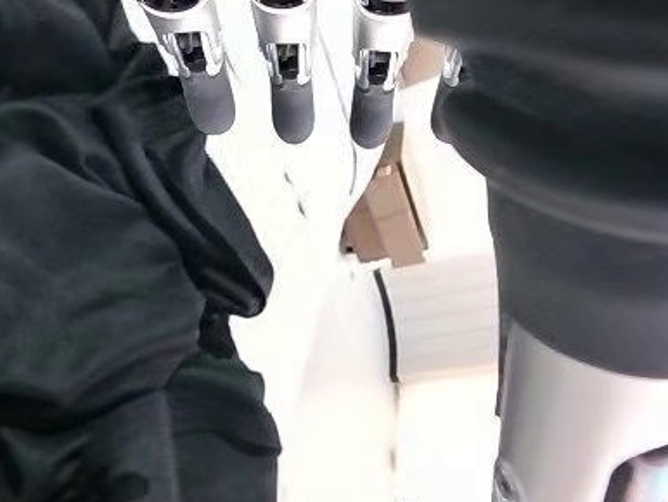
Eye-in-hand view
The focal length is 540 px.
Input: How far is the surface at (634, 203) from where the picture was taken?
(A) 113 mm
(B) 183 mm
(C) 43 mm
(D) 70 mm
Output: (D)
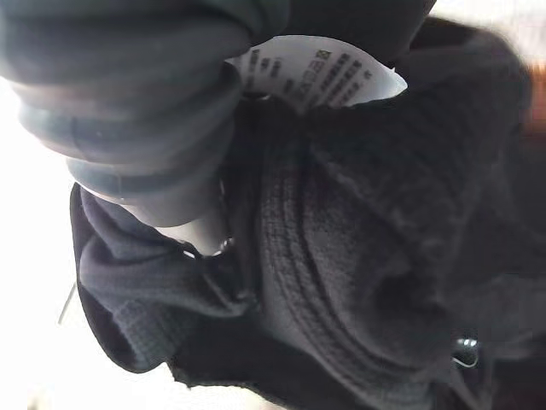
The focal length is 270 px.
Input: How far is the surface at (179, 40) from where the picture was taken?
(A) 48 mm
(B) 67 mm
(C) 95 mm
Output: (A)
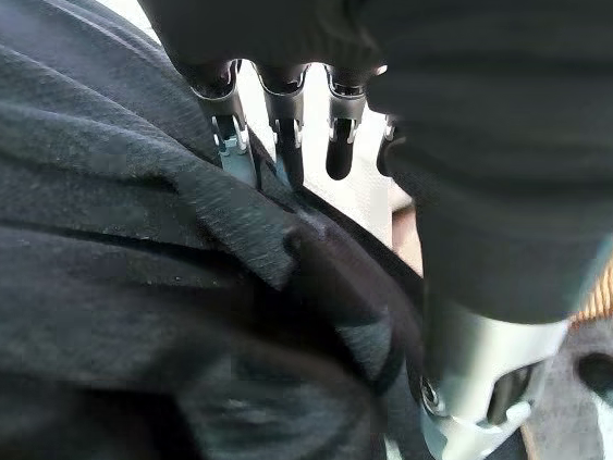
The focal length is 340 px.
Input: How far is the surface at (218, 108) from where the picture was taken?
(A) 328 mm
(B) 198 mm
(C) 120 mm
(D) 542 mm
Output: (C)
